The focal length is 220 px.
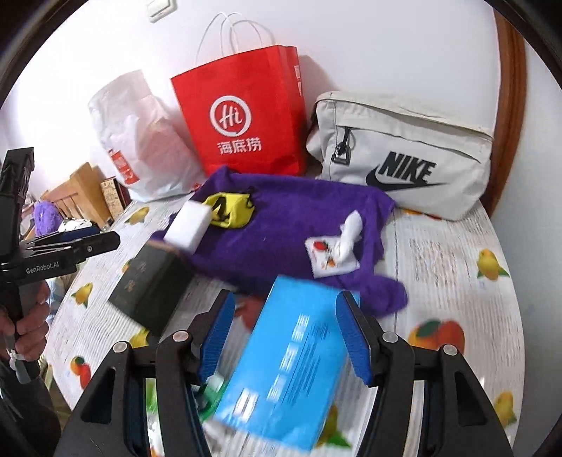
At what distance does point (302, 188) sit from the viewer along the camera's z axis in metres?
0.380

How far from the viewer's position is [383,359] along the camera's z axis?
6.6 cm

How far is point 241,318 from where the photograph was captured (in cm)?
25.2

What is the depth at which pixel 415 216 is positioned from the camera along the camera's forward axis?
0.326m

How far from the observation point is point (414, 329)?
203 millimetres

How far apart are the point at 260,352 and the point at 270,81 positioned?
1.233 ft

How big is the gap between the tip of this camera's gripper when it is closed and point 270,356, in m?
0.072

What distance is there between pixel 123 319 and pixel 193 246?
0.182m

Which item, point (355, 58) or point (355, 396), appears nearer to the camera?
point (355, 396)

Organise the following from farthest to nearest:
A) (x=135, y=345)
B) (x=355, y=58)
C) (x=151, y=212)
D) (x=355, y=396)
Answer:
(x=151, y=212)
(x=355, y=58)
(x=135, y=345)
(x=355, y=396)

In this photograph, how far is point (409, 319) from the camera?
0.700ft

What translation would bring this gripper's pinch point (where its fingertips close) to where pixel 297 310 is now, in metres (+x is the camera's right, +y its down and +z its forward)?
(0.009, 0.028, 0.059)

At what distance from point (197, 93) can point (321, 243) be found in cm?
35.6

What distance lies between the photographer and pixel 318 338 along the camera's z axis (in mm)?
167

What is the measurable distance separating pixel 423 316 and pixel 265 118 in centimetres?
39.0

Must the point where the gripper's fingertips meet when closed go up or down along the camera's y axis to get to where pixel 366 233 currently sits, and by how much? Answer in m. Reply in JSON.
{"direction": "up", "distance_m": 0.044}

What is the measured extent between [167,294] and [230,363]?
0.124 m

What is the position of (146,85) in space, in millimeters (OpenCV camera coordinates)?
(-295, -326, 299)

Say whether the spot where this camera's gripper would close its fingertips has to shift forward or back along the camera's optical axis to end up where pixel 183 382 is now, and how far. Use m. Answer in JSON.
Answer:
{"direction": "back", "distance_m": 0.078}

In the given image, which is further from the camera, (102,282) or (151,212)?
(151,212)

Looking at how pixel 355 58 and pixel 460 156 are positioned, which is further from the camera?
pixel 355 58

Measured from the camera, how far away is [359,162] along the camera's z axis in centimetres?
31.8

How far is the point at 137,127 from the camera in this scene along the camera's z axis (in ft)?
1.046

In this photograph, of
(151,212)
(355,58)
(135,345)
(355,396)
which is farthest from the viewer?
(151,212)

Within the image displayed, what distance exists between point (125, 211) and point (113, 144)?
0.222 meters

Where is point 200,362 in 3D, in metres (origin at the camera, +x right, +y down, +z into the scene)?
(-0.031, 0.045, 0.065)

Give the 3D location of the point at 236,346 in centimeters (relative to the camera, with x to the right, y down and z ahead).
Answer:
(-5.9, 12.7, 22.8)
